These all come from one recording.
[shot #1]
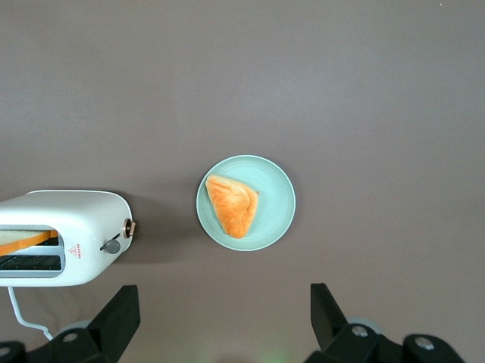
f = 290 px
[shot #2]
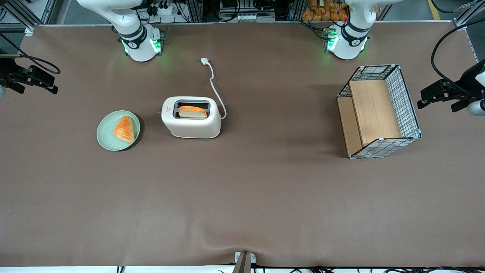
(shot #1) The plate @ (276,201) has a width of 20.3 centimetres.
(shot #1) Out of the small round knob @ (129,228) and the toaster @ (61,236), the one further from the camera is the small round knob.
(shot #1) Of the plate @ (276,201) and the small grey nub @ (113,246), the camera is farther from the plate.
